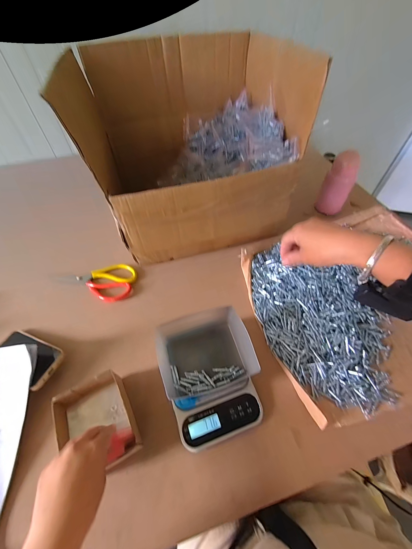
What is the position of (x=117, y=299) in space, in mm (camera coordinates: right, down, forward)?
(-214, 60, 558)

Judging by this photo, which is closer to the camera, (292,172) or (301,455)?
(301,455)

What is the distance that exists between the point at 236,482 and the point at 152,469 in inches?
5.22

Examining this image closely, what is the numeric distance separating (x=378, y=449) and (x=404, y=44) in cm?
186.1

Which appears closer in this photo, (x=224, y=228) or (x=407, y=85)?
(x=224, y=228)

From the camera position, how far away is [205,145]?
2.288 feet

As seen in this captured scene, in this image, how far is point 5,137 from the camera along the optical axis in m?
0.858

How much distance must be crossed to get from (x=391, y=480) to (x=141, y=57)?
4.936 ft

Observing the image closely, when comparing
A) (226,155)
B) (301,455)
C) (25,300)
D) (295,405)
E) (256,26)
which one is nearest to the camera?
(301,455)

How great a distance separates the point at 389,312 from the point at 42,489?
48.6cm

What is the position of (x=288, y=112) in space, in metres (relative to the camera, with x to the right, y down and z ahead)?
(0.187, -0.370, 0.529)

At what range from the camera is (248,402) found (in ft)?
1.342

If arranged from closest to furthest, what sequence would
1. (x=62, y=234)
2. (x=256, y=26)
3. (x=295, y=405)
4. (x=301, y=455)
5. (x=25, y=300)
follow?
(x=301, y=455) < (x=295, y=405) < (x=25, y=300) < (x=62, y=234) < (x=256, y=26)

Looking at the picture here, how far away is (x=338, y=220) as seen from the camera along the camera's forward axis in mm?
720

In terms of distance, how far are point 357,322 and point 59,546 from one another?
0.572m

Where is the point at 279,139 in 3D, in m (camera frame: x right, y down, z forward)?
(0.173, -0.318, 0.546)

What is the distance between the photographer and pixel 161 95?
63.0cm

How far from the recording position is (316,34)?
0.906 metres

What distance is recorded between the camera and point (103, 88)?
22.35 inches

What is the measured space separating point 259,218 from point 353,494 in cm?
56.7

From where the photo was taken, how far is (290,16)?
2.759 ft

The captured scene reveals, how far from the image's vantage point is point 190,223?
53.3 centimetres

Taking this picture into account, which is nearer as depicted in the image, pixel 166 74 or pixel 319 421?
pixel 319 421
